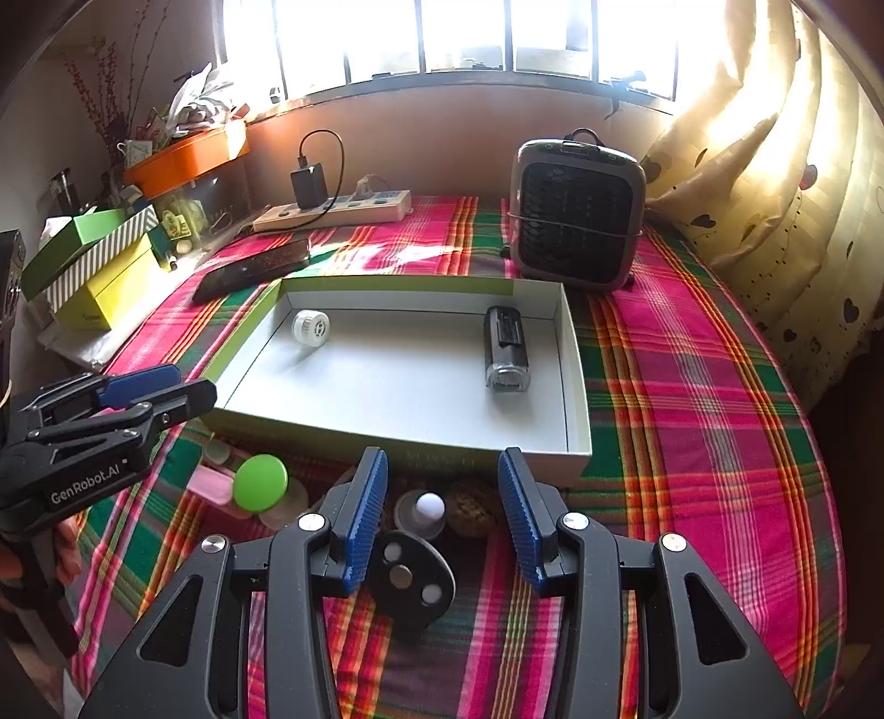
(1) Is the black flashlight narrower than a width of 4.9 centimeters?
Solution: Yes
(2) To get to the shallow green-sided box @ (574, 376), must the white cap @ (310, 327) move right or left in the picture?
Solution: right
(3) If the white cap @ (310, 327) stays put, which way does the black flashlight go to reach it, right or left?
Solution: left
